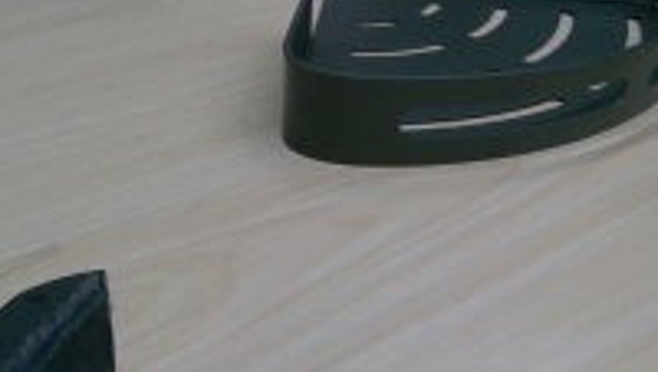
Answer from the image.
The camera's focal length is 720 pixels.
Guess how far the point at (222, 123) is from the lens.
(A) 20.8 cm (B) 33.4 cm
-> (B) 33.4 cm
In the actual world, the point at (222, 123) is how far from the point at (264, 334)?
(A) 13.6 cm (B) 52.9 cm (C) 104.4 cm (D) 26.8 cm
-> (A) 13.6 cm
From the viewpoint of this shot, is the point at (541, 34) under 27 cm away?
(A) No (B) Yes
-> (A) No
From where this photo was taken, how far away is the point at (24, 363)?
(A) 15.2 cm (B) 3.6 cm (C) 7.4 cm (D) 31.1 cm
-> (C) 7.4 cm
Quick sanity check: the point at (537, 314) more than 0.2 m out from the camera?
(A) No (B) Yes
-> (B) Yes
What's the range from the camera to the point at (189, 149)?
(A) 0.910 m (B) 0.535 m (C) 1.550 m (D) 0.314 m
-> (D) 0.314 m
